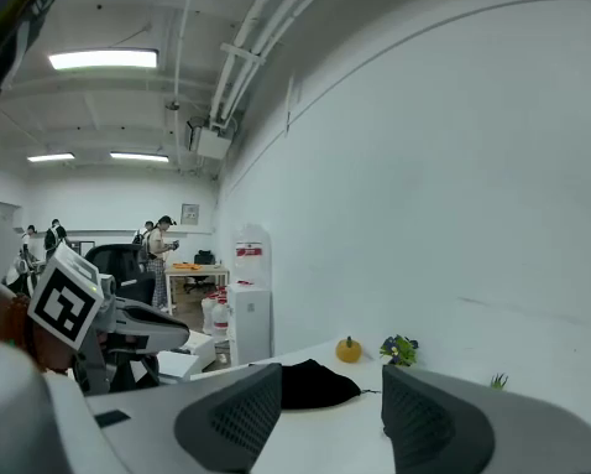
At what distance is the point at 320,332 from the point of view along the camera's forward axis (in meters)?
0.864

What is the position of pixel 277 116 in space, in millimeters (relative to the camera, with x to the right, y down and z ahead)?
(-203, -1197, 1775)

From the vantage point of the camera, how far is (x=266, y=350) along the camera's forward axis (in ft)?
4.609

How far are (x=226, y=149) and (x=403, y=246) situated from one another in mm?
3669

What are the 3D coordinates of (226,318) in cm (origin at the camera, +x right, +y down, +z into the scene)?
(-86.6, 96.4, 211.1)

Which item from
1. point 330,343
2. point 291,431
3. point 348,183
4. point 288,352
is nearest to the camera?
point 291,431

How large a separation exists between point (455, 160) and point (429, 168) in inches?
3.35

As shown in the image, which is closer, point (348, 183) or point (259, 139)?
point (348, 183)

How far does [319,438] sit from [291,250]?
3.360 feet

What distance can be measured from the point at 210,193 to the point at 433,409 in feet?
19.318

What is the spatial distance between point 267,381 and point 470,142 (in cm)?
68.6

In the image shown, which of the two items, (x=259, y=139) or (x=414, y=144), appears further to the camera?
(x=259, y=139)

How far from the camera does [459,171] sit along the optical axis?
408 mm

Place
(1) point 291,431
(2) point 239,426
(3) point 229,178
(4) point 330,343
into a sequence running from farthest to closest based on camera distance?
(3) point 229,178, (4) point 330,343, (1) point 291,431, (2) point 239,426

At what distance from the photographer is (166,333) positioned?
0.191m

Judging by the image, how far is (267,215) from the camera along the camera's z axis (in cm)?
166.5

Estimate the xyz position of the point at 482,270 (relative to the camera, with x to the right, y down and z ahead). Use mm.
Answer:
(465, 64, 323)

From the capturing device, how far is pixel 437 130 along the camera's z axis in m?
0.473

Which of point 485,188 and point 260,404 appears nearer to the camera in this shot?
point 260,404

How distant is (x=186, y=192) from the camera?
490.2cm

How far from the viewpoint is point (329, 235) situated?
2.928 ft

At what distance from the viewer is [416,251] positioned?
0.503 meters

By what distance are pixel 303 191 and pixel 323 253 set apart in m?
0.444
